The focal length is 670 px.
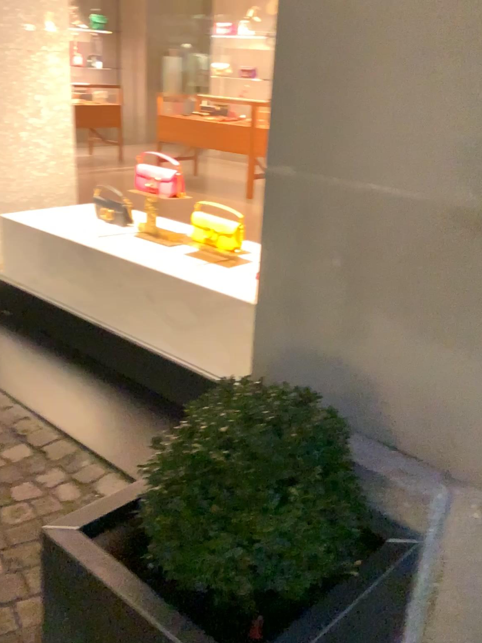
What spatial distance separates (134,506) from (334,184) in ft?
2.52

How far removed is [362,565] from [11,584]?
1021 mm

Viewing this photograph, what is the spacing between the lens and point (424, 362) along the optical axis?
1274 mm

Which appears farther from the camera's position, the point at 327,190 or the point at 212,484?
the point at 327,190

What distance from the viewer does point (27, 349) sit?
3.05 metres

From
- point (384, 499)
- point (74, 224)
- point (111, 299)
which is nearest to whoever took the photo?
point (384, 499)

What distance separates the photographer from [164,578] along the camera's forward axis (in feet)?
3.67

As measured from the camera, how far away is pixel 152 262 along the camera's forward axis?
2913 millimetres

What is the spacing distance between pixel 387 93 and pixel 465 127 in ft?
0.53

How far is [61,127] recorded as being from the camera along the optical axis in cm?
397

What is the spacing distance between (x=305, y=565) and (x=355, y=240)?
2.04 feet

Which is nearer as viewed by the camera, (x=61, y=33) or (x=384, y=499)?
(x=384, y=499)

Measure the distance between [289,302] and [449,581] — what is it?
0.66m

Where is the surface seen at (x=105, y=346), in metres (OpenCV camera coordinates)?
(-0.58, 0.11, 2.87)

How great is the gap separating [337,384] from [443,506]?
0.33 meters

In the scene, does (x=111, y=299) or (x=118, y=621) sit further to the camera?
(x=111, y=299)

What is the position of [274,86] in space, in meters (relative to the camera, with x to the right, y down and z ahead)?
(0.07, -0.47, 1.36)

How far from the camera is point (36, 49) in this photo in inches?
145

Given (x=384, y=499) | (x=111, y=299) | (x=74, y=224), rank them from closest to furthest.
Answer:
(x=384, y=499), (x=111, y=299), (x=74, y=224)

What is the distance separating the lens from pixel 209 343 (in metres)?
2.65

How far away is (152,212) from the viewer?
3580 mm

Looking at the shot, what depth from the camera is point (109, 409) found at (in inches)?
101

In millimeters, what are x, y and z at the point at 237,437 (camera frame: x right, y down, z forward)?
(-7, 191, 1091)
